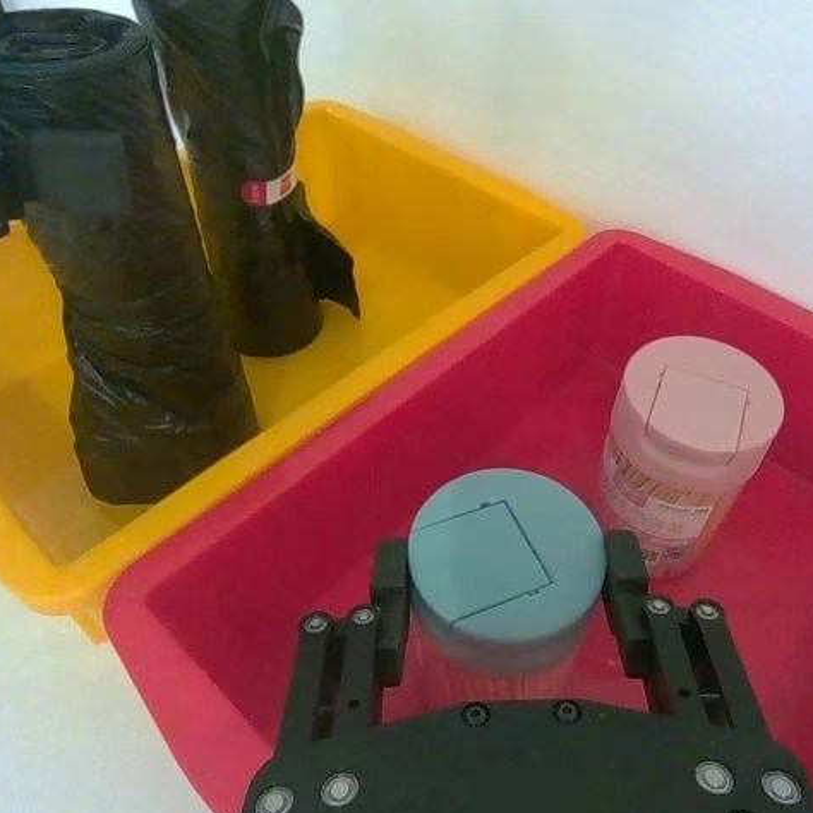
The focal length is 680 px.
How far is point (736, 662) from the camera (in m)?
0.133
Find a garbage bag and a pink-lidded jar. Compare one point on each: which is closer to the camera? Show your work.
Garbage bag: at (162, 402), depth ≈ 23.1 cm
Pink-lidded jar: at (695, 419), depth ≈ 19.9 cm
Compare the depths: 19.9 < 23.1
Closer: pink-lidded jar
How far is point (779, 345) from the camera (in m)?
0.258
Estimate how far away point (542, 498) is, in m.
0.171
